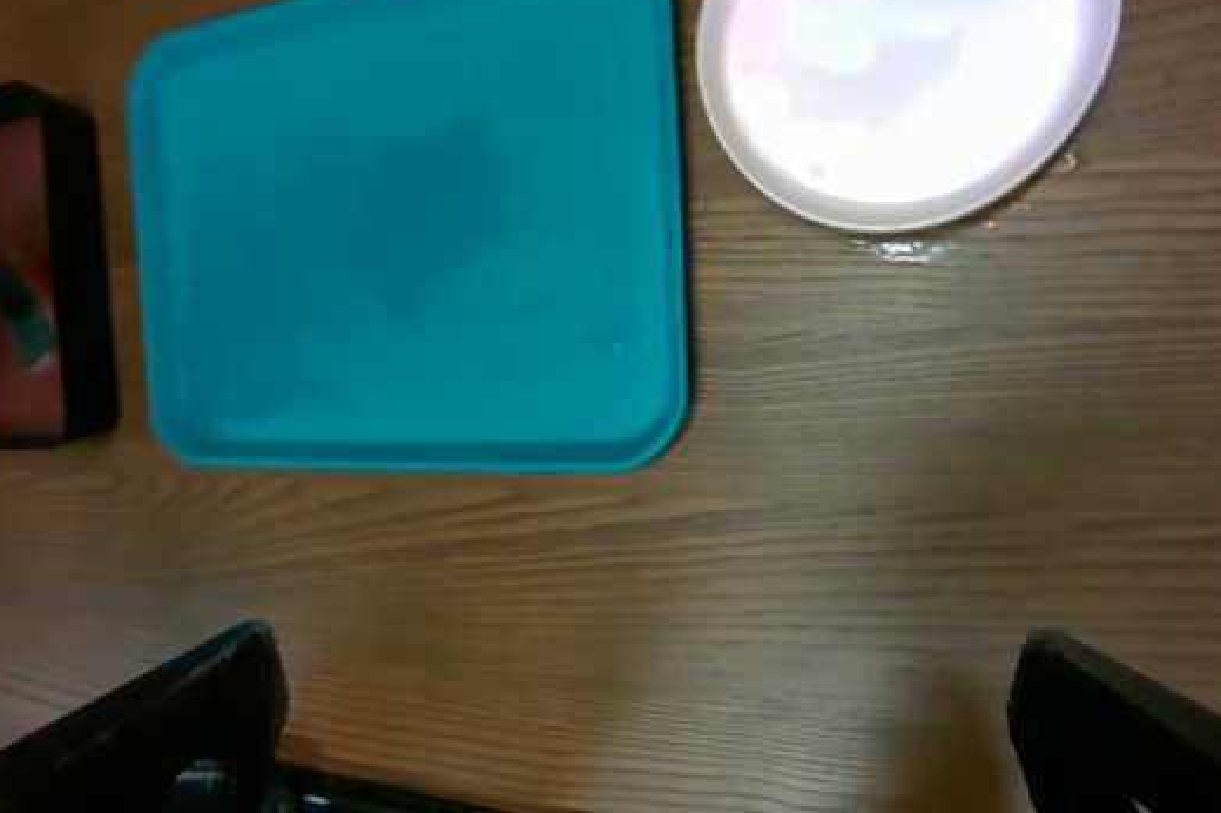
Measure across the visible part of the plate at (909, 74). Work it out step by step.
Real span ≈ 17.4 cm
Opposite edges: (703, 101), (1093, 101)
Apparent span = 1093 − 703 = 390 px
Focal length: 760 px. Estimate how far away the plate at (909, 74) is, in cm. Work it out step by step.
Distance from the camera = focal length × real span / apparent span = 760 × 17.4 / 390 = 33.9 cm
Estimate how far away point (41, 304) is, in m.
0.60
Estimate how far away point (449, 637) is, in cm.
48.4
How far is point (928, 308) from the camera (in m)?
0.37
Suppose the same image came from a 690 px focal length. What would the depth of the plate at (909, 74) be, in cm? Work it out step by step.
Distance from the camera = focal length × real span / apparent span = 690 × 17.4 / 390 = 30.8 cm
